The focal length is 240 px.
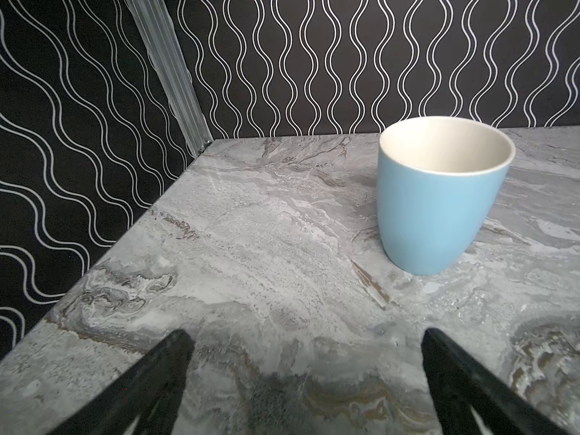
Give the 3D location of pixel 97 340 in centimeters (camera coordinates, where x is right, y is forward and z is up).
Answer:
(-15.6, 21.6, -9.3)

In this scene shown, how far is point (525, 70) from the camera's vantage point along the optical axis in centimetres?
34.4

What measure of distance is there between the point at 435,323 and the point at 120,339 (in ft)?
0.812

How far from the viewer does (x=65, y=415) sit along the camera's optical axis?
0.181 metres

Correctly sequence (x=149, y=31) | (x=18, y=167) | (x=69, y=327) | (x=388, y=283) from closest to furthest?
(x=388, y=283) < (x=69, y=327) < (x=18, y=167) < (x=149, y=31)

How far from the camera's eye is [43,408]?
0.187 metres

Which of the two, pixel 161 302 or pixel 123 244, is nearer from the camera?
pixel 161 302

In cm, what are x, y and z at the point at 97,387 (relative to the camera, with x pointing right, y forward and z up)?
(-13.5, 19.0, -11.2)

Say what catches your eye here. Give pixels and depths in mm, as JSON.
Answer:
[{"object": "pale blue mug", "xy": [435, 196], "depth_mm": 143}]

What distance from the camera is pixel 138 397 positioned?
0.271 feet

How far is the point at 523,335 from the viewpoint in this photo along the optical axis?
0.161 meters

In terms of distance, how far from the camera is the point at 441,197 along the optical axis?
5.58 inches

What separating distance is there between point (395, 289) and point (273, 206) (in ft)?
0.548

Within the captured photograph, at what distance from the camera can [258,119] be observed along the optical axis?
49.7 centimetres

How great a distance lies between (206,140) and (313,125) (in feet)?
0.770

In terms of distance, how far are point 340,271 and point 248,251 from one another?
9.7cm

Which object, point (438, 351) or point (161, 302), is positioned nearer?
point (438, 351)

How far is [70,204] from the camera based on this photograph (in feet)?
1.058
